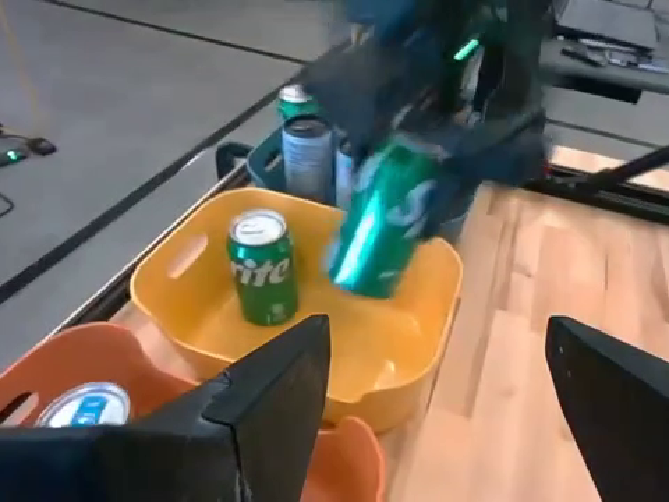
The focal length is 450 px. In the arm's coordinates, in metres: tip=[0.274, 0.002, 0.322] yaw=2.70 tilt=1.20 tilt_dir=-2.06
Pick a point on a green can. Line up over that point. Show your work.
Green can: pixel (379, 215)
Going straight down, the gripper lands: below the image
Error right in the image ≈ -0.012 m
Error up in the image ≈ 0.172 m
Image right, in the arm's axes = (cos(yaw), sin(yaw)) = (cos(2.70), sin(2.70)) = (-0.904, 0.427)
Image up, in the arm's axes = (-sin(yaw), cos(yaw)) = (-0.427, -0.904)
Move = error right × image right + error up × image up = -0.012 × (-0.904, 0.427) + 0.172 × (-0.427, -0.904) = (-0.063, -0.161) m
Goal = tip + move = (0.274, 0.002) + (-0.063, -0.161) = (0.211, -0.159) m
Length of the move = √((-0.063)² + (-0.161)²) = 0.173 m
Already lined up (within 0.02 m)? 0.173 ≥ 0.02, so no
